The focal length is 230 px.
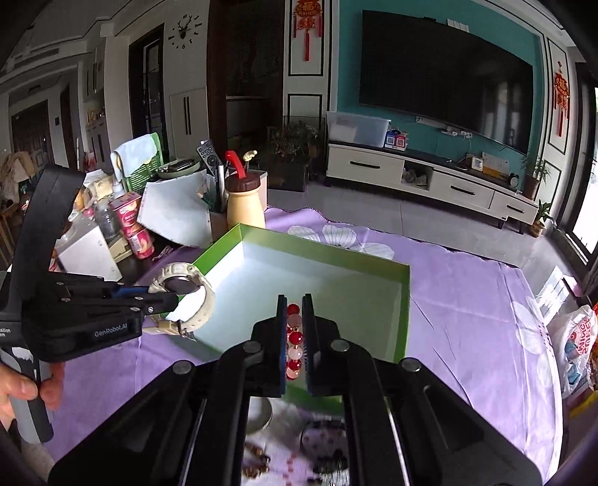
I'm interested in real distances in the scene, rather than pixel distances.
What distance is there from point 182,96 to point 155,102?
1071mm

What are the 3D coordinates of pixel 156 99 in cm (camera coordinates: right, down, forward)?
(-216.3, -223.0, 257.4)

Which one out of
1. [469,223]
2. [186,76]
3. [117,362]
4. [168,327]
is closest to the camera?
[168,327]

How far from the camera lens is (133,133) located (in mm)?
2657

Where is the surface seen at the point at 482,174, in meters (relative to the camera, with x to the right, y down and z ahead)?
(1.563, -0.577, 1.388)

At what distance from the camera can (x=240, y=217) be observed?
1.262 feet

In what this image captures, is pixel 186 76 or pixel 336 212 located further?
pixel 186 76

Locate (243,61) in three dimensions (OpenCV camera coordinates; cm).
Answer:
(-86.4, -302.2, 287.1)

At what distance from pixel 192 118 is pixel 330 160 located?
1.780 m

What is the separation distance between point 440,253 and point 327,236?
0.846ft

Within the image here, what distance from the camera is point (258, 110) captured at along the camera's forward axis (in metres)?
3.262

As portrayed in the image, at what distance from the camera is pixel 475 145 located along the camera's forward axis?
1408 millimetres

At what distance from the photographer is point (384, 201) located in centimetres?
168.1

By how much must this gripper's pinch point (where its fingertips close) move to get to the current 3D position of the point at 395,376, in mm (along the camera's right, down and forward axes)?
(35, 12, -61)

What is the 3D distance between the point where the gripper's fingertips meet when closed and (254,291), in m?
0.228

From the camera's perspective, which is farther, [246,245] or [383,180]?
[383,180]

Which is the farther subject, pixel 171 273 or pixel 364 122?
pixel 364 122

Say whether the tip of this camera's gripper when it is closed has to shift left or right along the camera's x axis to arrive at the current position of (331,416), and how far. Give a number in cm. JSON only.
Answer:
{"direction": "right", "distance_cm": 3.7}

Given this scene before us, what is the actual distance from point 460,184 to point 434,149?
0.419 meters

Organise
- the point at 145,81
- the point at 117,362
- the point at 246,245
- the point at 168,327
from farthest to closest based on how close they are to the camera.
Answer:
1. the point at 145,81
2. the point at 246,245
3. the point at 117,362
4. the point at 168,327

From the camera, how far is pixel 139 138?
0.445m

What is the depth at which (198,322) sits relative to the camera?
0.166 metres

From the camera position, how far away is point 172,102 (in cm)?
218.5

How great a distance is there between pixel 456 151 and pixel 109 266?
2.290 meters

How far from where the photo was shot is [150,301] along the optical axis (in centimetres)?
15.3

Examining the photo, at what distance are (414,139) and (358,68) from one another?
771 mm

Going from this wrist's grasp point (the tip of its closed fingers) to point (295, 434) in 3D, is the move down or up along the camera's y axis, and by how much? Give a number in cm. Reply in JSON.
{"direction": "down", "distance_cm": 16.0}
